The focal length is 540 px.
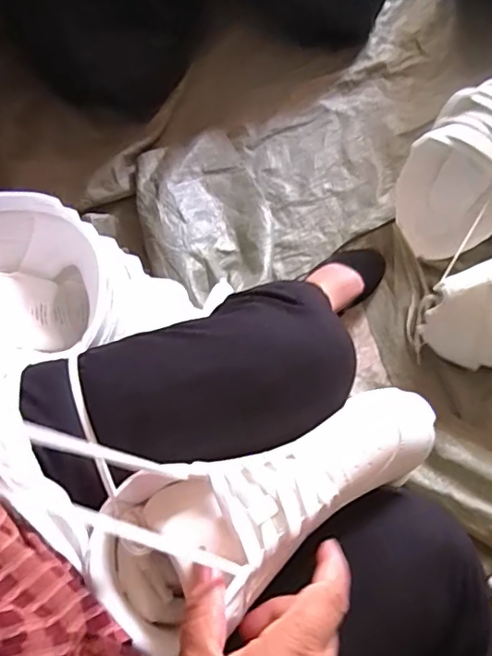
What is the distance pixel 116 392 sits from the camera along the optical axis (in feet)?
1.203

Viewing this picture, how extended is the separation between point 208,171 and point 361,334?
0.391 m

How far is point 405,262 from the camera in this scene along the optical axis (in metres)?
0.909

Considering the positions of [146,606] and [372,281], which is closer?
[146,606]

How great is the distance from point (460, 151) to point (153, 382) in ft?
2.369

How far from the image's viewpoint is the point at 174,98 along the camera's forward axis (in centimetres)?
101.5

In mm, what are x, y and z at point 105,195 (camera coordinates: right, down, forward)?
(-242, -231, 928)

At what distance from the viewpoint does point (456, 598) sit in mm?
362

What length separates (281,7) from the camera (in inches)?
39.74

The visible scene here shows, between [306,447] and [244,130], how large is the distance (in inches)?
30.49

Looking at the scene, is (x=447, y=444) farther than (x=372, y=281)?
No

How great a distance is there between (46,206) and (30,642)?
1.247ft

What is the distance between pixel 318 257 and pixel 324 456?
61.4 cm

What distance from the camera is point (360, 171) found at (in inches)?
38.66

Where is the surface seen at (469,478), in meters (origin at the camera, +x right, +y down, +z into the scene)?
(0.324, 0.216, 0.791)

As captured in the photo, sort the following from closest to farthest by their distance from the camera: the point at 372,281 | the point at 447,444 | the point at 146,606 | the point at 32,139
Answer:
the point at 146,606, the point at 447,444, the point at 372,281, the point at 32,139

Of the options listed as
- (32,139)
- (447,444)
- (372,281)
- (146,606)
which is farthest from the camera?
(32,139)

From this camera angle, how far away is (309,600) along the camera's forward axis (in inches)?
11.36

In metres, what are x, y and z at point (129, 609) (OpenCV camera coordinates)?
(-0.069, 0.167, 0.331)

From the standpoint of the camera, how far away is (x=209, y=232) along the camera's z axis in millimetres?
908

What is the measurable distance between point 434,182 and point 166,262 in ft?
1.536

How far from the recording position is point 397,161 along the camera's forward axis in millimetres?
979
